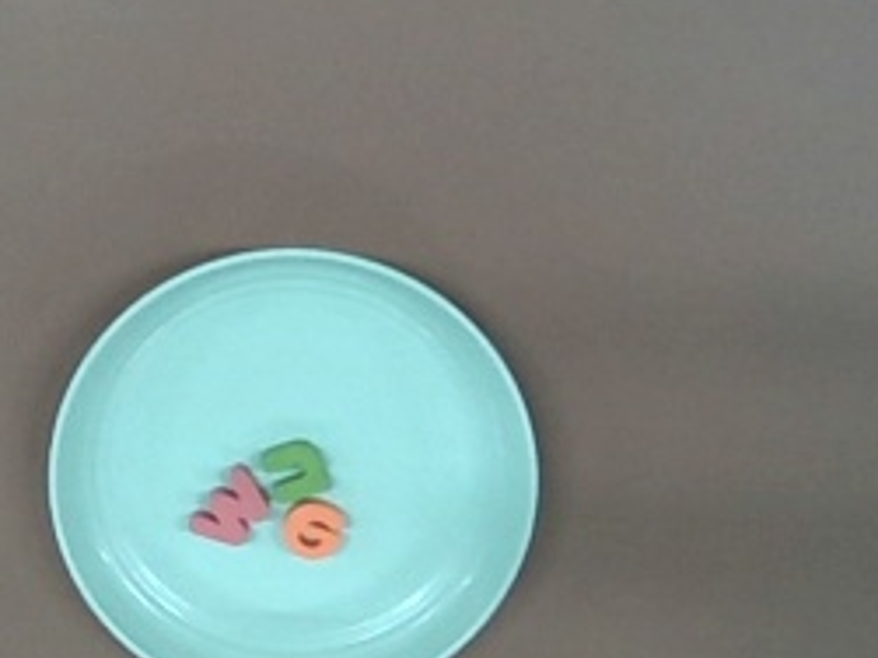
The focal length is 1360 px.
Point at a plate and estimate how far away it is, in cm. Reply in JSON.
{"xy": [271, 348], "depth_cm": 55.5}
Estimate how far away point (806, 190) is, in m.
0.535
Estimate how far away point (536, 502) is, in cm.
54.3
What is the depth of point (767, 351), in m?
0.551
